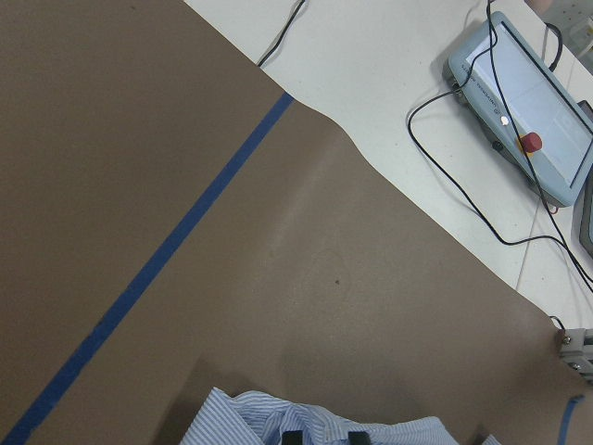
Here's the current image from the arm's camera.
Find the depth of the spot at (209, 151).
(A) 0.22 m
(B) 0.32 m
B
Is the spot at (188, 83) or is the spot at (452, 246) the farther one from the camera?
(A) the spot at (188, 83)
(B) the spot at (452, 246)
B
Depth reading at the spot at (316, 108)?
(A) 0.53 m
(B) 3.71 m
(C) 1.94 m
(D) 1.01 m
A
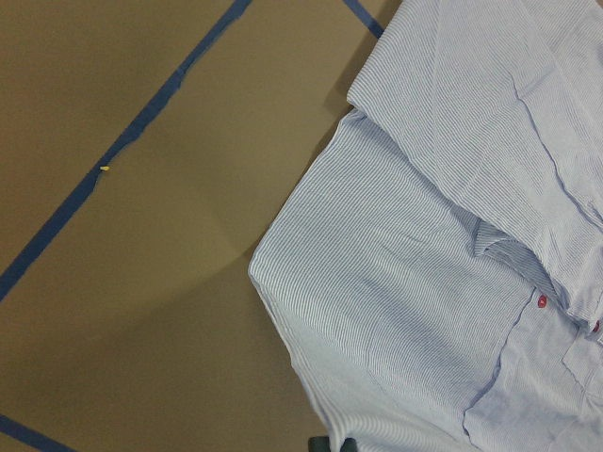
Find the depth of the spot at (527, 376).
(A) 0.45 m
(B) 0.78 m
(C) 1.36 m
A
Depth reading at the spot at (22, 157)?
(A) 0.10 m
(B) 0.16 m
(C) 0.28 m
C
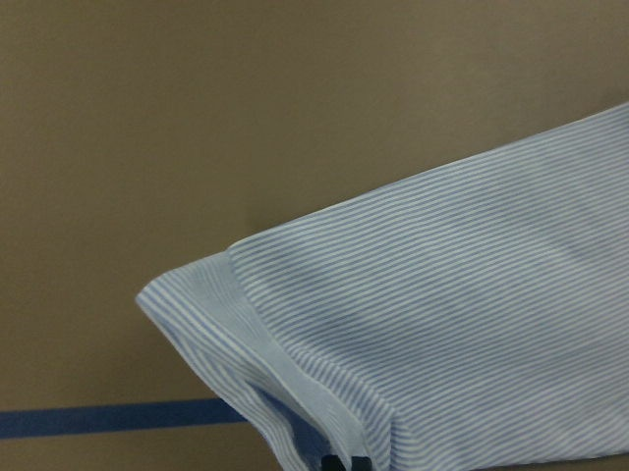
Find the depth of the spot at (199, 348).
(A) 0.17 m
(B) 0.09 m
A
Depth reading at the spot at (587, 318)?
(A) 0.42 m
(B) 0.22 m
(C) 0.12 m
B
